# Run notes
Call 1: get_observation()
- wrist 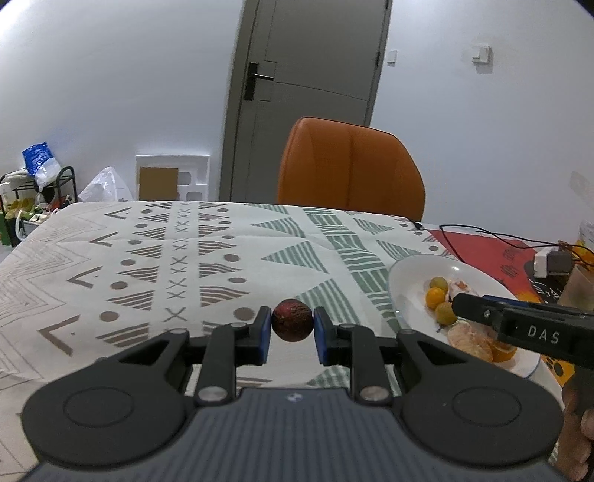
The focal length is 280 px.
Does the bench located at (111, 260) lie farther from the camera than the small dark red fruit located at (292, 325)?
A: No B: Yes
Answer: B: Yes
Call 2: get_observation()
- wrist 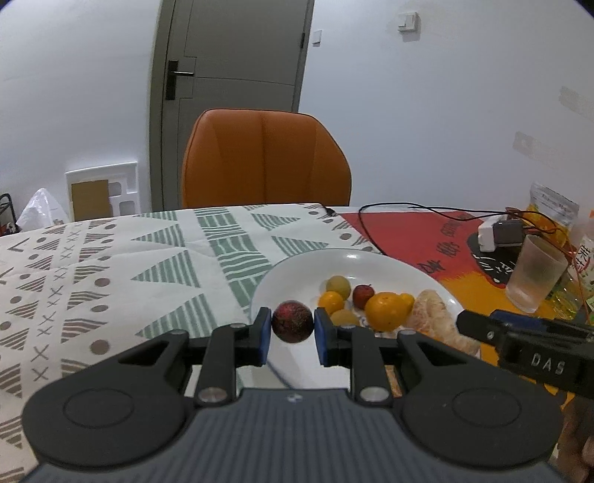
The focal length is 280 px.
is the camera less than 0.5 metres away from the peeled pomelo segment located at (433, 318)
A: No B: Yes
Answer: B: Yes
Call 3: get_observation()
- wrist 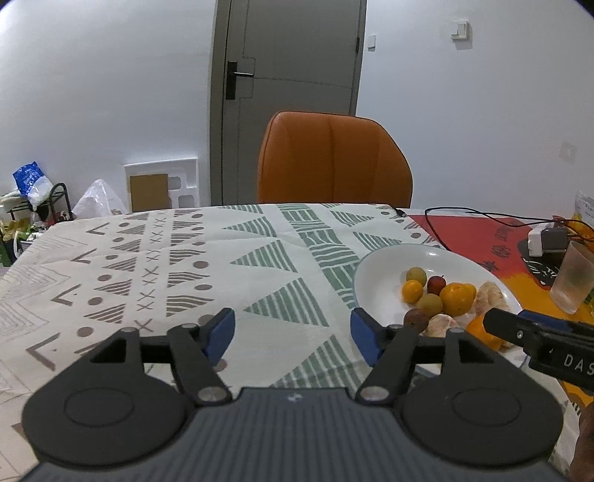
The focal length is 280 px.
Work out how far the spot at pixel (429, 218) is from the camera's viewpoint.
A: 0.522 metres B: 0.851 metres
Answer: A: 0.522 metres
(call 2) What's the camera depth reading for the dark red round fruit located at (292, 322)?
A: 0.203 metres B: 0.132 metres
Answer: B: 0.132 metres
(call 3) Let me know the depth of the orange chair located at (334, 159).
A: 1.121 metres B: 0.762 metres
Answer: B: 0.762 metres
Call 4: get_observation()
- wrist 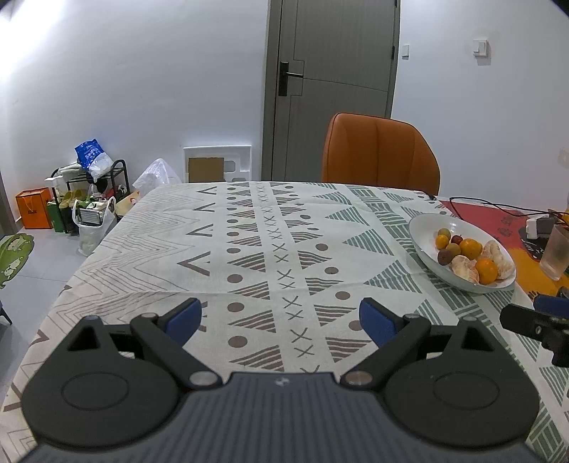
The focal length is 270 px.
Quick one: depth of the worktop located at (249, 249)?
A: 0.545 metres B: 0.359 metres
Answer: B: 0.359 metres
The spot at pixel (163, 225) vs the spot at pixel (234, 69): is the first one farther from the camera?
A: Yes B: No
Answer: B: No
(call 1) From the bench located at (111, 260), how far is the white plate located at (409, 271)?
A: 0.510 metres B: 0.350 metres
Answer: B: 0.350 metres
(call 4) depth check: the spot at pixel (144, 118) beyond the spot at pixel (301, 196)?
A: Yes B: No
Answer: A: Yes
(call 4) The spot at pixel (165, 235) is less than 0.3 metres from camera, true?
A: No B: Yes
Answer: A: No
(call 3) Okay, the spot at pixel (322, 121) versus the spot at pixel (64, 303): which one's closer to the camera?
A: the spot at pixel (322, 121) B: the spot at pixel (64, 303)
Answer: B: the spot at pixel (64, 303)
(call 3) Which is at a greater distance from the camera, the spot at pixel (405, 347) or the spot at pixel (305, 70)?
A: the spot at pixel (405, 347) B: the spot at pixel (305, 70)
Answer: B: the spot at pixel (305, 70)
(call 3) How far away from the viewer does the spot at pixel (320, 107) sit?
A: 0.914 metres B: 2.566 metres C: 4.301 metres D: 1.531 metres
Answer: D: 1.531 metres
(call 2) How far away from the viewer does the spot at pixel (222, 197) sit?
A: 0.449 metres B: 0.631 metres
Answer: B: 0.631 metres
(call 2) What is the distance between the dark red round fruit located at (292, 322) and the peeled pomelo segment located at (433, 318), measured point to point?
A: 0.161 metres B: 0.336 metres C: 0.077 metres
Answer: A: 0.161 metres
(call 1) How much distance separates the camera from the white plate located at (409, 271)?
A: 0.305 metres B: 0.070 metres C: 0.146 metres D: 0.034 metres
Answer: A: 0.305 metres
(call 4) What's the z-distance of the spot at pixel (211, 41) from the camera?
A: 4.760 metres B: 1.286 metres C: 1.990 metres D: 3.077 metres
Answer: B: 1.286 metres
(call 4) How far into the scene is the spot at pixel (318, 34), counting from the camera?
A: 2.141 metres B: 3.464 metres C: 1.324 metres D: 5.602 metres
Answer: C: 1.324 metres
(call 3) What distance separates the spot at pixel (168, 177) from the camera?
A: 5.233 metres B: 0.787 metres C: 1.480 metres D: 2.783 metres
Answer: C: 1.480 metres
